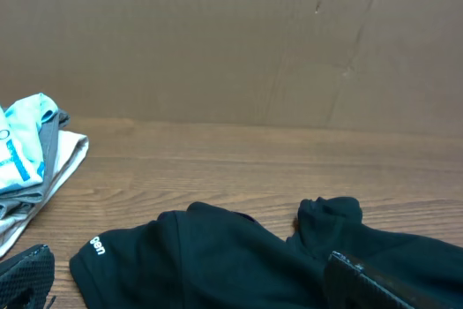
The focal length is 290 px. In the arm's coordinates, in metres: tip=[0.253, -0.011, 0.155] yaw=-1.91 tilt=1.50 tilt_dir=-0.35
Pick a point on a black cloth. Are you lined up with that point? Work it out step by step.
Black cloth: pixel (199, 264)
Going straight down, the gripper lands: below the image
Error right in the image ≈ 0.016 m
Error up in the image ≈ 0.081 m
Image right, in the arm's axes = (cos(yaw), sin(yaw)) = (cos(-1.91), sin(-1.91)) = (-0.333, -0.943)
Image up, in the arm's axes = (-sin(yaw), cos(yaw)) = (0.943, -0.333)
Move = error right · image right + error up · image up = 0.016 · (-0.333, -0.943) + 0.081 · (0.943, -0.333) = (0.071, -0.042) m
Target = tip + move = (0.253, -0.011) + (0.071, -0.042) = (0.324, -0.053) m
Length of the move = √(0.071² + (-0.042)²) = 0.082 m
Lined up (within 0.02 m)? 0.082 ≥ 0.02, so no
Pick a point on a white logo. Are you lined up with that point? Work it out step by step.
White logo: pixel (95, 241)
Going straight down, the gripper lands: below the image
Error right in the image ≈ -0.081 m
Error up in the image ≈ 0.136 m
Image right, in the arm's axes = (cos(yaw), sin(yaw)) = (cos(-1.91), sin(-1.91)) = (-0.333, -0.943)
Image up, in the arm's axes = (-sin(yaw), cos(yaw)) = (0.943, -0.333)
Move = error right · image right + error up · image up = -0.081 · (-0.333, -0.943) + 0.136 · (0.943, -0.333) = (0.155, 0.031) m
Target = tip + move = (0.253, -0.011) + (0.155, 0.031) = (0.408, 0.020) m
Length of the move = √(0.155² + 0.031²) = 0.158 m
Lined up (within 0.02 m)? 0.158 ≥ 0.02, so no
